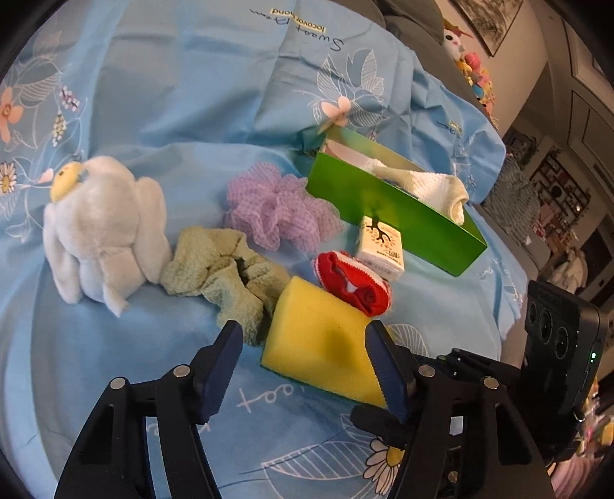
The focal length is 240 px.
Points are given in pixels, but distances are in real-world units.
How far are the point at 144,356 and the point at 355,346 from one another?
0.444 feet

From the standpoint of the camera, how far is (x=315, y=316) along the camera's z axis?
0.13 meters

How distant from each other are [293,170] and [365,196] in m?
0.12

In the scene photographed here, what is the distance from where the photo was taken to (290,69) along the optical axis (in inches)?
10.73

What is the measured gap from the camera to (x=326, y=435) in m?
0.13

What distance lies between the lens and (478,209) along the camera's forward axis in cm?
91.2

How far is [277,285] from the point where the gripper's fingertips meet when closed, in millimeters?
47

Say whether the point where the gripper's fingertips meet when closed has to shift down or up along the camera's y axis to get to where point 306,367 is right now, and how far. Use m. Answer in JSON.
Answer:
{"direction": "down", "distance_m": 0.021}

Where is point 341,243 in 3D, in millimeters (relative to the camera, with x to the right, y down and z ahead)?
(41, -21, 261)

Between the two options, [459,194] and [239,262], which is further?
[459,194]

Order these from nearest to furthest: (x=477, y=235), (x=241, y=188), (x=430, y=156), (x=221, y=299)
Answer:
(x=221, y=299) → (x=241, y=188) → (x=477, y=235) → (x=430, y=156)

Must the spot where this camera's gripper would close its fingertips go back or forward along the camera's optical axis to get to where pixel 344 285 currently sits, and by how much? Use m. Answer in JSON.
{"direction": "forward", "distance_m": 0.046}

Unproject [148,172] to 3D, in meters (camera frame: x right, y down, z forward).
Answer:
(-0.180, -0.103, 0.215)

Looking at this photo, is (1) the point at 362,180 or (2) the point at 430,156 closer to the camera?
(1) the point at 362,180

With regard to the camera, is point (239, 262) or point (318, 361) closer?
point (318, 361)

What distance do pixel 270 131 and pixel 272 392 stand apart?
1.132 ft

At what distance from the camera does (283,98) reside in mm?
300

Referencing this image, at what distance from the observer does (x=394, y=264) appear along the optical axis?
0.742 ft

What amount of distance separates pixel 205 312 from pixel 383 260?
6.66 inches

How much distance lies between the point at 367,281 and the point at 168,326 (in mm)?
149

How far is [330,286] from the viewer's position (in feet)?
0.59

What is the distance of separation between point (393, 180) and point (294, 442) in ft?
1.06

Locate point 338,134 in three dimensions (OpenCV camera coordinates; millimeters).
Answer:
(62, -236, 389)

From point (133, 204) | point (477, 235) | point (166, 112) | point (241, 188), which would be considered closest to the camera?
point (133, 204)

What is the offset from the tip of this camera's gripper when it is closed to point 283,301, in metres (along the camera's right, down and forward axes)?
(-0.012, -0.012, 0.006)

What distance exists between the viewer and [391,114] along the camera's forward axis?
15.56 inches

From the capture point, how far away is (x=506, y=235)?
36.29 inches
